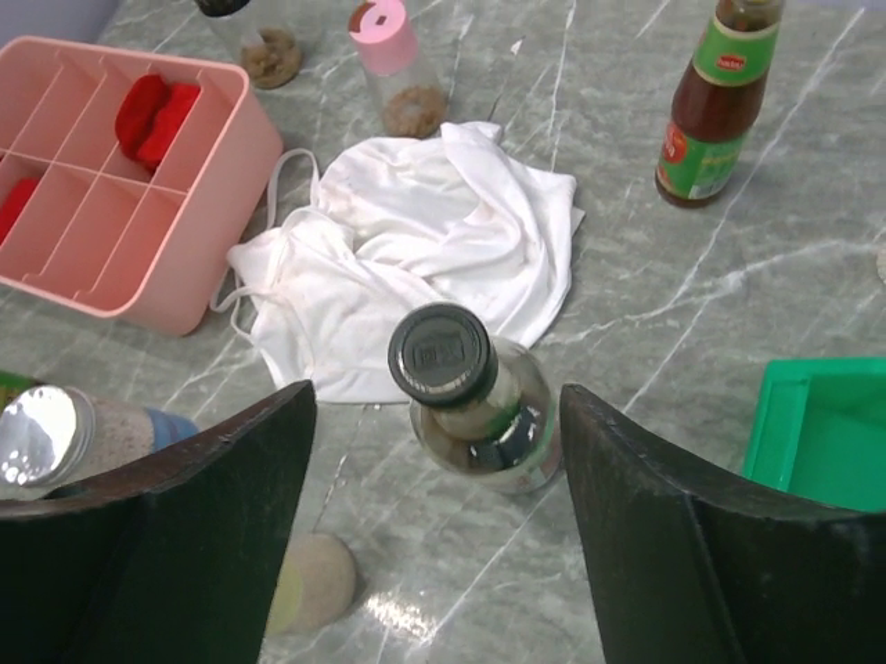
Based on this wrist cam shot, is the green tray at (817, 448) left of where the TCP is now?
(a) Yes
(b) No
b
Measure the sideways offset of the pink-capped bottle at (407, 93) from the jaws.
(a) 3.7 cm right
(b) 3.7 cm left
b
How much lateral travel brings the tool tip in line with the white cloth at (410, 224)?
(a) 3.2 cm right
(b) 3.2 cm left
b
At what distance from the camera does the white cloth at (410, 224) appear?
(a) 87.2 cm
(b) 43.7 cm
b
